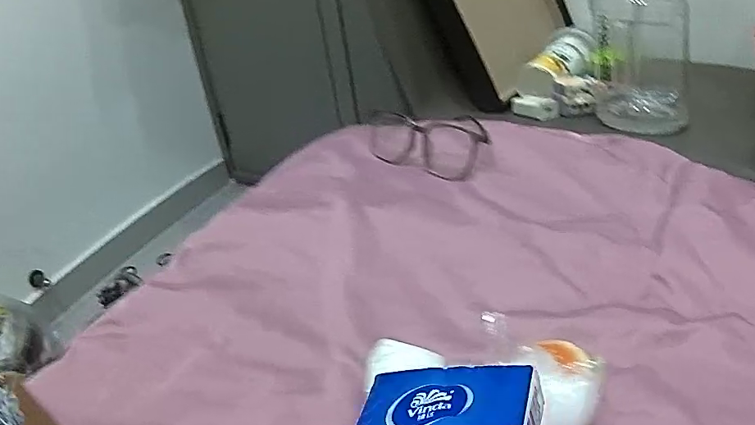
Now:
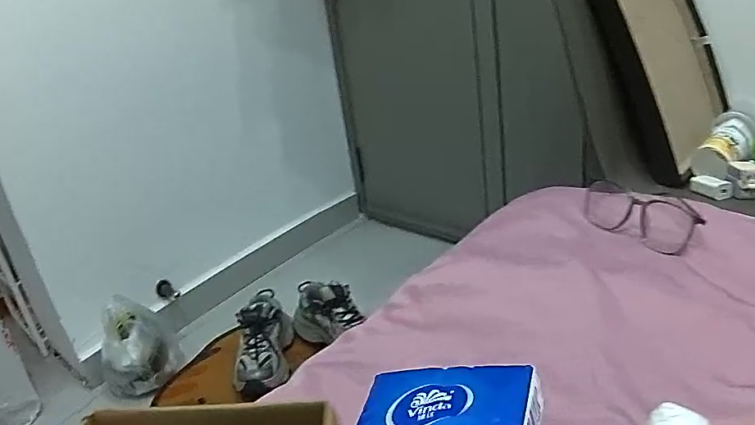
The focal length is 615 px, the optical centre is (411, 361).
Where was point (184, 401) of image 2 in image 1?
hidden
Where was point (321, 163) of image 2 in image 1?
[184, 134]
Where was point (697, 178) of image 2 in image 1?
[520, 99]
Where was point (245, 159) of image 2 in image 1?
[104, 140]
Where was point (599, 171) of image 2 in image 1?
[407, 103]
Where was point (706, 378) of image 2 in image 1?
[462, 308]
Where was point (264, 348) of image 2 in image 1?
hidden
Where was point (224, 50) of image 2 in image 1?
[72, 35]
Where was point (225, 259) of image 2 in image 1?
[95, 242]
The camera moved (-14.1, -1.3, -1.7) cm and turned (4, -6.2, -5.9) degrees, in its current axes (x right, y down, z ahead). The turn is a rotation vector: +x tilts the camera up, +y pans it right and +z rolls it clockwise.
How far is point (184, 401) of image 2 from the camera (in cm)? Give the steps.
Same point in image 1: hidden, so can't triangulate
Depth ≈ 120.8 cm
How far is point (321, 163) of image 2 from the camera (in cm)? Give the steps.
Same point in image 1: (184, 134)
Lens distortion: too large to triangulate
Depth ≈ 162.9 cm
